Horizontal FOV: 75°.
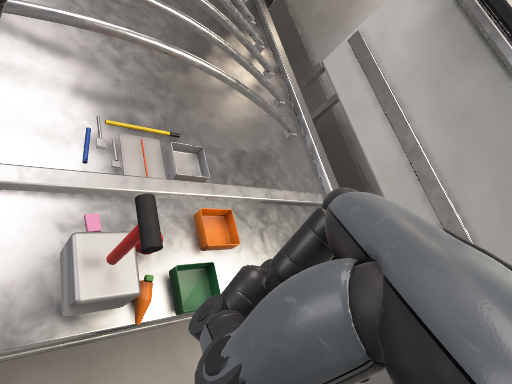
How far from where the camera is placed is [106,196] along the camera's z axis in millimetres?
950

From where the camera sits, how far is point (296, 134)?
1643 mm

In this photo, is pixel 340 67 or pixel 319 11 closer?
pixel 340 67

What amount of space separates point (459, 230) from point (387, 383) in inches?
63.22

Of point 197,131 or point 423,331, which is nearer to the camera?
point 423,331

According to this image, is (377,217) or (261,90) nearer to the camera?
(377,217)

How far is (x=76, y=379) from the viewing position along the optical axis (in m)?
1.280

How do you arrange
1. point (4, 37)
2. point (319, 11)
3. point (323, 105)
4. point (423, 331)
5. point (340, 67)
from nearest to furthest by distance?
point (423, 331) → point (4, 37) → point (340, 67) → point (323, 105) → point (319, 11)

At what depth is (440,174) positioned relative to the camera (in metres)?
1.798

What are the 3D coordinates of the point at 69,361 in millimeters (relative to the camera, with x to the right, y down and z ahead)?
(-728, 662, 1293)

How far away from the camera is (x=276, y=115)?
1.455 m

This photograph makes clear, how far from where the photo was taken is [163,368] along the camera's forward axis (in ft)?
4.887

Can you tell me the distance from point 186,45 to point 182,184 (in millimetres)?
785

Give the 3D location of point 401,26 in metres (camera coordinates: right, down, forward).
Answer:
(0.887, -1.008, 2.017)

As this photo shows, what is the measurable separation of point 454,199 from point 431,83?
0.664 metres

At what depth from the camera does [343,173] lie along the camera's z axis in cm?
307.6

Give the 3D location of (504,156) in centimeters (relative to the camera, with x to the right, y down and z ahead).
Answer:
(119.1, -17.0, 158.7)

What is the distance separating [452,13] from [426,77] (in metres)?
0.345

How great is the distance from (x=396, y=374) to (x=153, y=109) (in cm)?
126.9

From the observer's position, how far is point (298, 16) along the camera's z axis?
372.5cm

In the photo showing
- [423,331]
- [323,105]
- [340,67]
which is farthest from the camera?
[323,105]

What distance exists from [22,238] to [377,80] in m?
2.032

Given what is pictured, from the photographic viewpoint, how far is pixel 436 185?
1.791 metres
